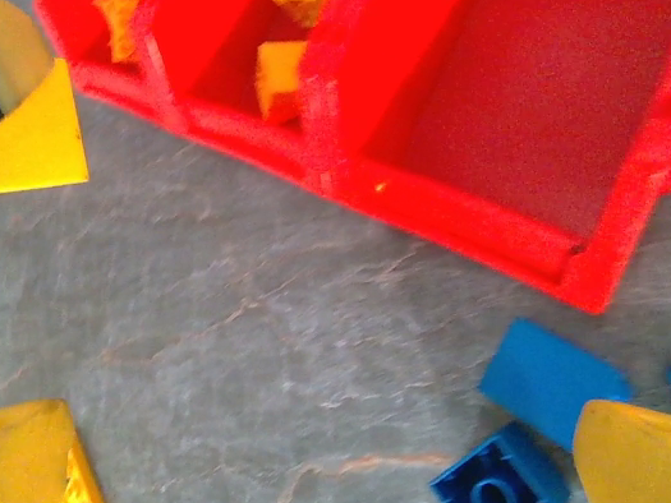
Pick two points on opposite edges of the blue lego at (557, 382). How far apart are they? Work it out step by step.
True size ≈ 3.2 cm
Edge pixels: (530, 424), (580, 348)
Apparent size = √((580 − 530)² + (424 − 348)²) = 91 px
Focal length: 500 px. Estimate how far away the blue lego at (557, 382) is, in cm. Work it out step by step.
Distance = focal length × true size ÷ apparent size = 500 × 3.2 ÷ 91 = 17.6 cm
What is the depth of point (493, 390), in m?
0.183
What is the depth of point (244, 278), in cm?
29.1
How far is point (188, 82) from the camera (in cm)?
28.0
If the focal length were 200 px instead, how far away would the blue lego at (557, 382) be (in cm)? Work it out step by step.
Distance = focal length × true size ÷ apparent size = 200 × 3.2 ÷ 91 = 7.0 cm
